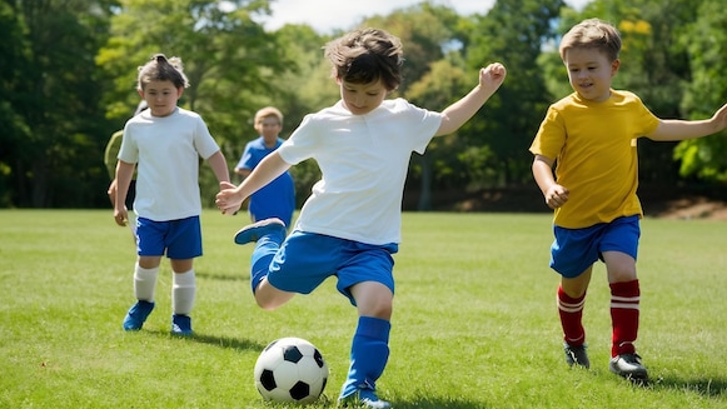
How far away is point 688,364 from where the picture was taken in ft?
19.8

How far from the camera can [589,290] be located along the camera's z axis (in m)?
11.0

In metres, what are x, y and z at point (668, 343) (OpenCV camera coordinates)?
(2.39, 1.09, 7.02)

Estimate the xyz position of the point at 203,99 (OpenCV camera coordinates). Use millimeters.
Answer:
(-9850, -6464, 55145)

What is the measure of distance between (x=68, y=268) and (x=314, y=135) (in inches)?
339

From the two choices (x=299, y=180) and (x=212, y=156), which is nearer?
(x=212, y=156)

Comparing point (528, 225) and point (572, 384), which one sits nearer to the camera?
point (572, 384)

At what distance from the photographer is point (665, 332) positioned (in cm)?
765

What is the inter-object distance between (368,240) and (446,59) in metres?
62.6

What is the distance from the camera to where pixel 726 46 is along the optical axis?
43.5 m

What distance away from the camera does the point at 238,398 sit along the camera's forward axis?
484 cm

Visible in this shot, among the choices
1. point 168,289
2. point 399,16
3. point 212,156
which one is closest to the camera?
point 212,156

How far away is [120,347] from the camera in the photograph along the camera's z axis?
640 cm

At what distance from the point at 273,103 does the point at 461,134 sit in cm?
1257

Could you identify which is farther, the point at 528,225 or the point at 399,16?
the point at 399,16

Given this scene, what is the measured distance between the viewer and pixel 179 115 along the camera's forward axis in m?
7.43

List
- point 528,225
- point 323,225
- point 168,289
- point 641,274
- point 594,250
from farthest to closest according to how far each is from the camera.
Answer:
point 528,225
point 641,274
point 168,289
point 594,250
point 323,225

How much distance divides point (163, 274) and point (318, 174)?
25.2 meters

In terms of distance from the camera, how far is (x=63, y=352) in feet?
20.2

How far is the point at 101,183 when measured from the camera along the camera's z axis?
58.1m

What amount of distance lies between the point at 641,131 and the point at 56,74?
54543 mm

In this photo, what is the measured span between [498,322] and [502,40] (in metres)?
57.0

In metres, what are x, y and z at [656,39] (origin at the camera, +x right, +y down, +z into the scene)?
(17.27, -9.74, 53.00)
